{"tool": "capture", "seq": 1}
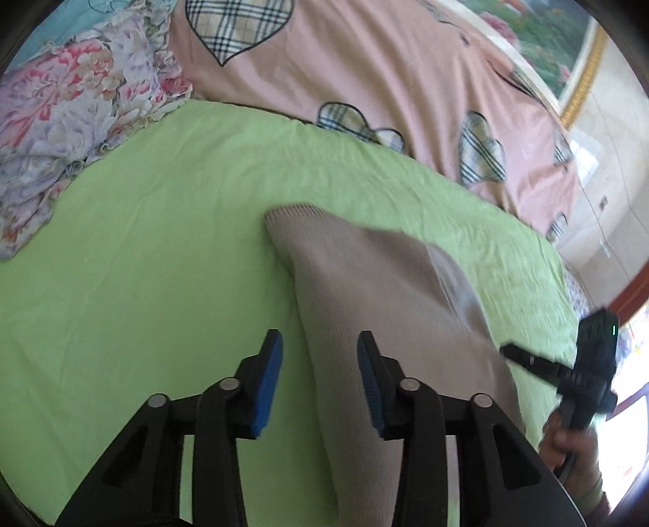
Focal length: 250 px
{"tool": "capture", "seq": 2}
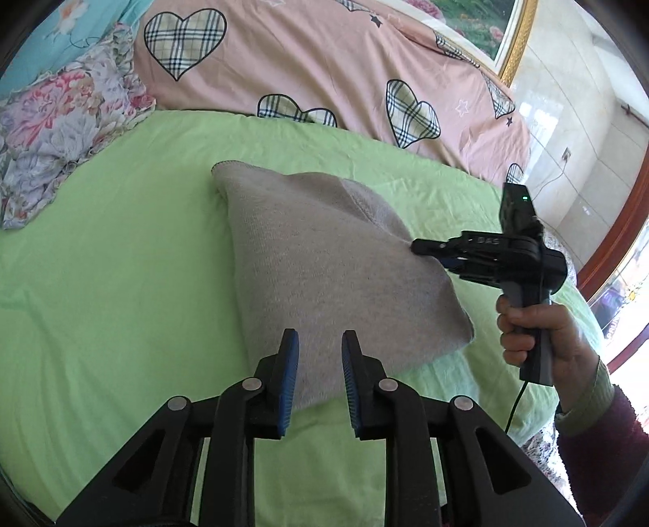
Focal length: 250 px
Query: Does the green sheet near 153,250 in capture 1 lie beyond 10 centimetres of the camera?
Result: yes
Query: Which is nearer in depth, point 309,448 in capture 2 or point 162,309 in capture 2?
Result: point 309,448 in capture 2
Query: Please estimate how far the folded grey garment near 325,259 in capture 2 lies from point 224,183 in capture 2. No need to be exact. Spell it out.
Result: sixteen centimetres
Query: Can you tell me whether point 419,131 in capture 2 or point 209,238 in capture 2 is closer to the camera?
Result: point 209,238 in capture 2
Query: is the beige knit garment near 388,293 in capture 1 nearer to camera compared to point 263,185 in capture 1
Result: yes
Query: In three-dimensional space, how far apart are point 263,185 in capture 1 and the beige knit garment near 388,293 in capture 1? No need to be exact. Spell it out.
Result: twenty centimetres
